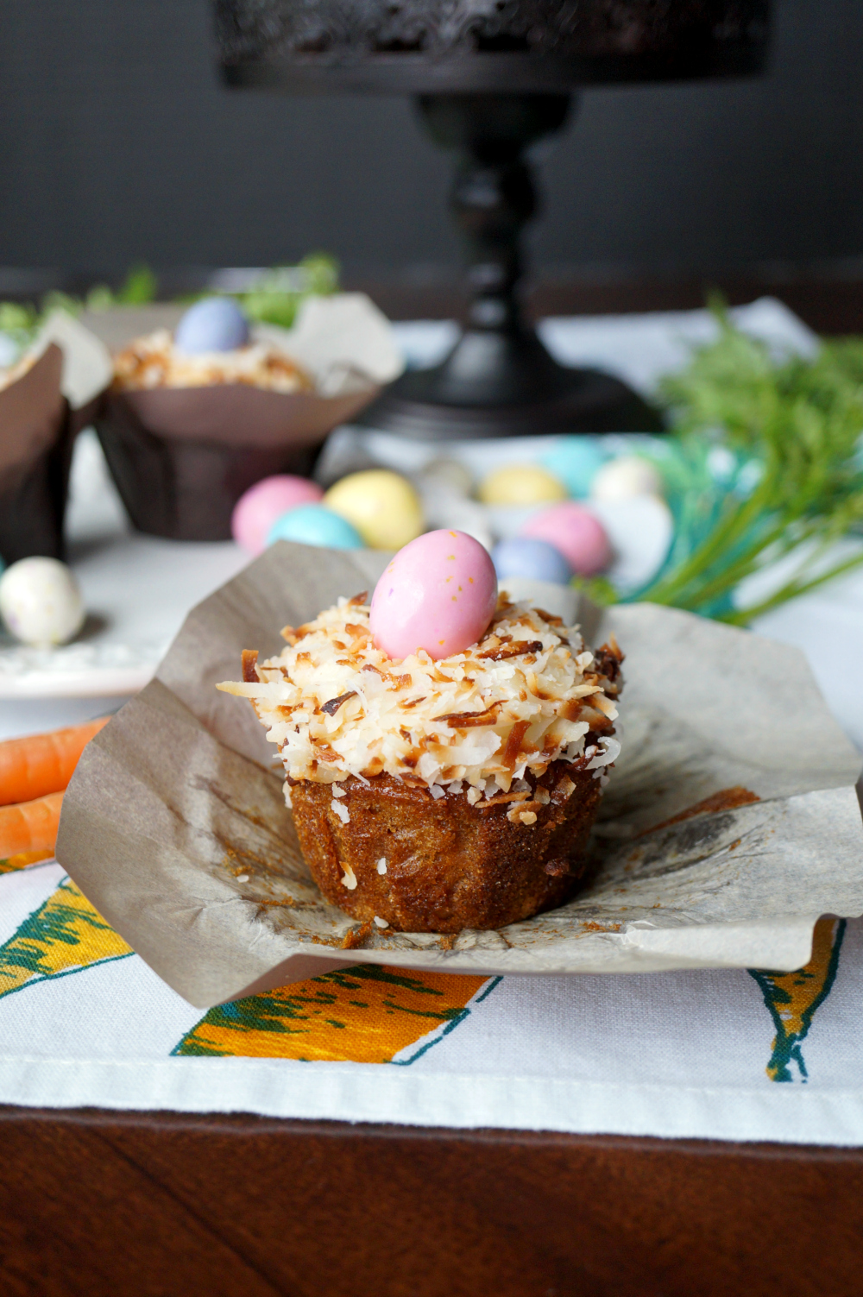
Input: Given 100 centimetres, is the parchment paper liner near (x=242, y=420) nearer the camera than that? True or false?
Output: True.
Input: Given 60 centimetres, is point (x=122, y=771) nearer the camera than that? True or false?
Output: True.
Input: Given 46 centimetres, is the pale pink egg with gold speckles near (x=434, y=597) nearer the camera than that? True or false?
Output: True.
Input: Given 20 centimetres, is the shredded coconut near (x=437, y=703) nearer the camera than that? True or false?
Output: False.
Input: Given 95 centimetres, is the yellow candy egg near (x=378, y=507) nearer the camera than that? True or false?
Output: True.
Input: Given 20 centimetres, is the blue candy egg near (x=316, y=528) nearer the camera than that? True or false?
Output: False.
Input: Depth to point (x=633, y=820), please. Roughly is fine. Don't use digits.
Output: Thirty-nine centimetres.
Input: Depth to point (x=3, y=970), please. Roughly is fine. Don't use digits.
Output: Thirty-five centimetres.
